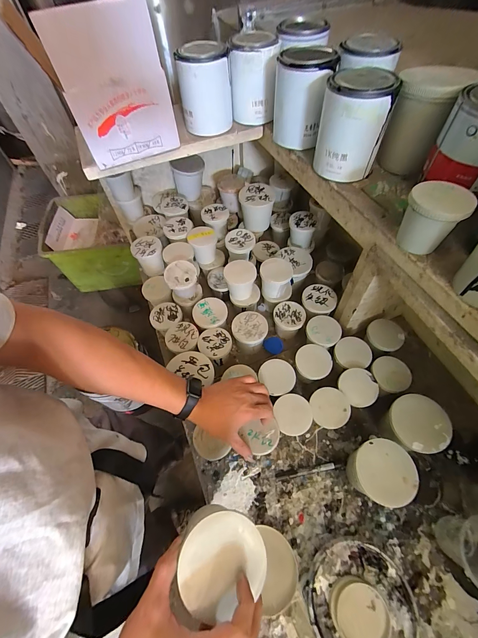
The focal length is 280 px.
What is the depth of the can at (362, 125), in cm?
46.3
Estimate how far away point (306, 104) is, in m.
0.480
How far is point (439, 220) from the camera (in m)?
0.340
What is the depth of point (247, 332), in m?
0.603
